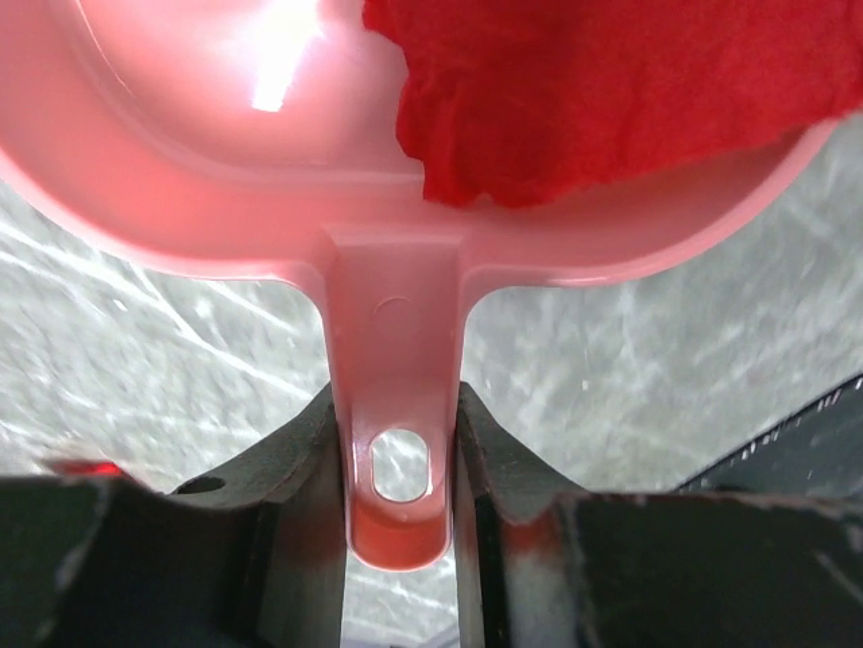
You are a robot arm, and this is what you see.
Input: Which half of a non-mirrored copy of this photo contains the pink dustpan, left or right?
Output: Left.
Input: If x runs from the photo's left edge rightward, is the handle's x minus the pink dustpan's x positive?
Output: Yes.
